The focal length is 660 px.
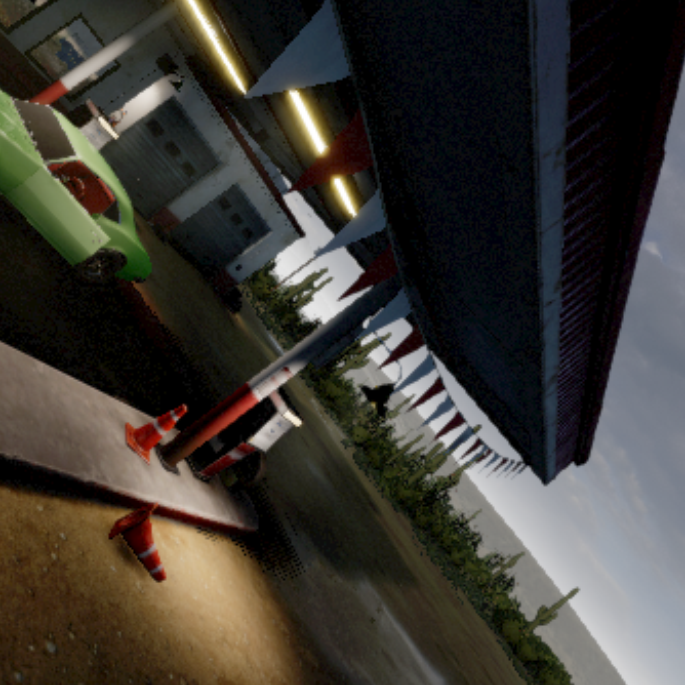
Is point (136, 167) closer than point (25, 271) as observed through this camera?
No

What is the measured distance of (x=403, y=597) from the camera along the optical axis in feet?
63.5

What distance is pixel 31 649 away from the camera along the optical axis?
451 centimetres

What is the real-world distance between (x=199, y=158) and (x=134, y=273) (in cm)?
1071

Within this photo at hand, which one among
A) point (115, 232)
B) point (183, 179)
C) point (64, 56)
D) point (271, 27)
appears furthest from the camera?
point (183, 179)

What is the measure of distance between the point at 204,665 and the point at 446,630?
18621 mm

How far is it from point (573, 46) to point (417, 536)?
41.0 meters

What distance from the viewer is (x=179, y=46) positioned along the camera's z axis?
52.0 ft

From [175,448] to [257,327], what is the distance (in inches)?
1130

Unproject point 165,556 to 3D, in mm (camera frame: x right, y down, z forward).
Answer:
(-1846, 2162, 7159)

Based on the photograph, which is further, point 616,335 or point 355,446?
point 355,446

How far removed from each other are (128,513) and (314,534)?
769 centimetres

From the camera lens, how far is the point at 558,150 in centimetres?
295

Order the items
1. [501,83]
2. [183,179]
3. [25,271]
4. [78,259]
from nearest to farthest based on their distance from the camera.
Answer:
[501,83] < [25,271] < [78,259] < [183,179]

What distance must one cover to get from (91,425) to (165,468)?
1.36 meters

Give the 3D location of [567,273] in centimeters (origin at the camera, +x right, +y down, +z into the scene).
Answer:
(146, -47, 428)

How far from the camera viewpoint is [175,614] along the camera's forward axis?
654cm

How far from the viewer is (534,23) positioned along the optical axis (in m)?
2.17

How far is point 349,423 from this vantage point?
46366mm

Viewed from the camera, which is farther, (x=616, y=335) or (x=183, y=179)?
(x=183, y=179)

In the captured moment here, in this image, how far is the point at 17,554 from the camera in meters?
4.97

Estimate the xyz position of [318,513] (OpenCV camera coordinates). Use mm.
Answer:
(-564, 3872, 16075)

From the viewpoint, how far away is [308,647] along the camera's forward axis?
9.32m
